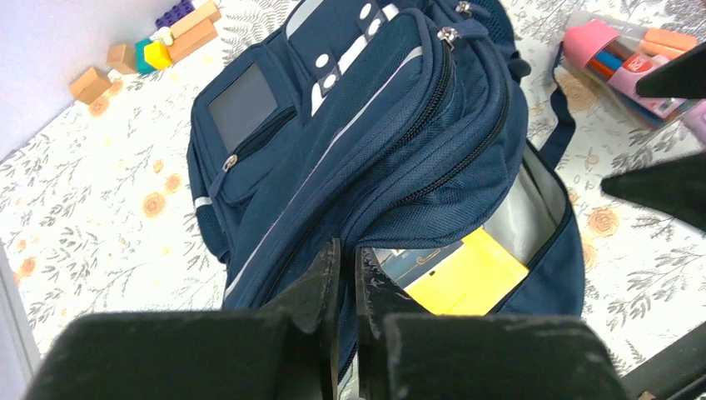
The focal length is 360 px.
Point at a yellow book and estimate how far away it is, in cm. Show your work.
Location: (462, 287)
Opposite edges: (447, 256), (491, 309)
Size in pixels = √((491 - 447)² + (309 - 256)²) = 69 px
Real size ≈ 5.8 cm
Distance = focal length · real size / size in pixels = 360 · 5.8 / 69 = 30.3 cm
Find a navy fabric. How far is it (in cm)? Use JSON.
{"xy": [383, 172], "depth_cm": 14.1}
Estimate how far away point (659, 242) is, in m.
0.335
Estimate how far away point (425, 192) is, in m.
0.137
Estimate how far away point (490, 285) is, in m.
0.305
